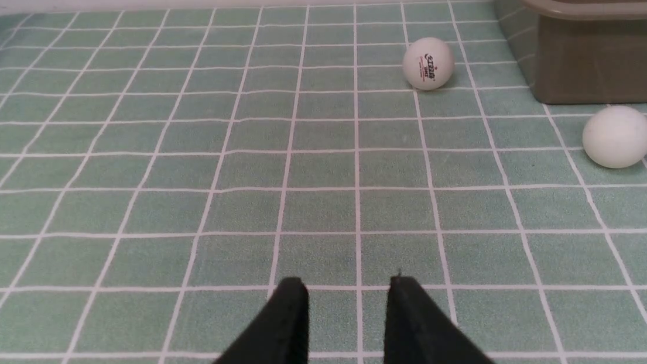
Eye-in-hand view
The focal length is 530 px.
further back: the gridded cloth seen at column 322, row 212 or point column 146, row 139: Point column 146, row 139
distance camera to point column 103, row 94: 0.441 meters
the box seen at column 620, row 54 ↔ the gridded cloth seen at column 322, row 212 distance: 0.229 meters
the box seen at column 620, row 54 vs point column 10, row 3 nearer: The box seen at column 620, row 54
